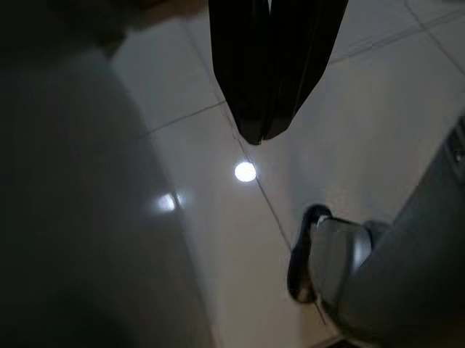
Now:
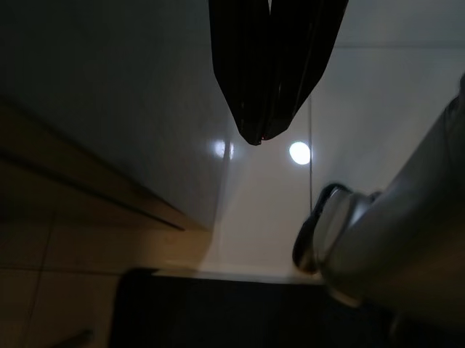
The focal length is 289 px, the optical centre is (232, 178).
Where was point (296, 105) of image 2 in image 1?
on the gripper
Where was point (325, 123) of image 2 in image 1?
[354, 177]
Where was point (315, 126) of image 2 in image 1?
[347, 183]
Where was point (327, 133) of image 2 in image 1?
[360, 185]
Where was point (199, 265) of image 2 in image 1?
out of view
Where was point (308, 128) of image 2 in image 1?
[341, 188]
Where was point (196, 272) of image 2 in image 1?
out of view
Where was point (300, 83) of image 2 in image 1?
on the gripper
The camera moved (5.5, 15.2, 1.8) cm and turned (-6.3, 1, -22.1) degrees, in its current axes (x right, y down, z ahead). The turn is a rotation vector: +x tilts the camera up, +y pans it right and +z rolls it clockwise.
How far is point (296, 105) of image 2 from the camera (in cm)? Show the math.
Same point in image 1: it moves with the camera, so can't triangulate
Depth by eye ≈ 8.4 cm
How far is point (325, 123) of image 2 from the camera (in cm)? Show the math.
Same point in image 1: (354, 177)
Lens distortion: small
Without the rotation = (354, 177) rotated by (6.3, -1, 22.1) degrees = (345, 191)
Parallax in y = 191 - 123 = 68 px
Pixels from centre = 191 - 178 = 13 px
Depth = (focal length * move down - pixels from centre * move ahead) / parallax = (289 * 15.2 - 13 * 1.8) / 68 = (4392.8 - 23.4) / 68 = 4369.4 / 68 = 64.3 cm
